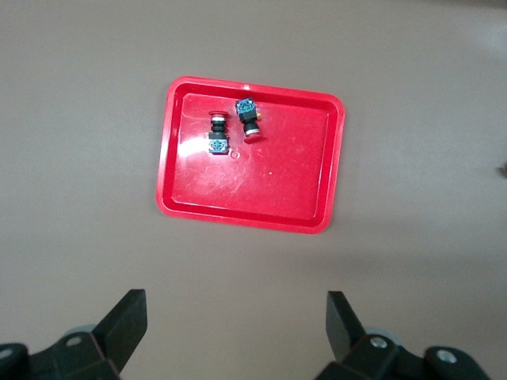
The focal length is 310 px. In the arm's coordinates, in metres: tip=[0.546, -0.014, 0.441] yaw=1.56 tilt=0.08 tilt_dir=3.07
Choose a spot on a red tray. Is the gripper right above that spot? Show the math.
Red tray: at (273, 182)
Where the gripper would land: (250, 224)
Offset right in the image ~ 0.047 m
Offset up in the image ~ 0.081 m
Image right, in the arm's axes = (cos(yaw), sin(yaw)) = (cos(1.56), sin(1.56)) = (0.011, 1.000)
Image up, in the arm's axes = (-sin(yaw), cos(yaw)) = (-1.000, 0.011)
Move = offset right * image right + offset up * image up = 0.047 * (0.011, 1.000) + 0.081 * (-1.000, 0.011) = (-0.080, 0.048) m
Goal = tip + move = (0.546, -0.014) + (-0.080, 0.048) = (0.466, 0.034) m
Length of the move = sqrt((-0.080)**2 + 0.048**2) = 0.093 m
Lined up (within 0.02 m)? 0.093 >= 0.02, so no
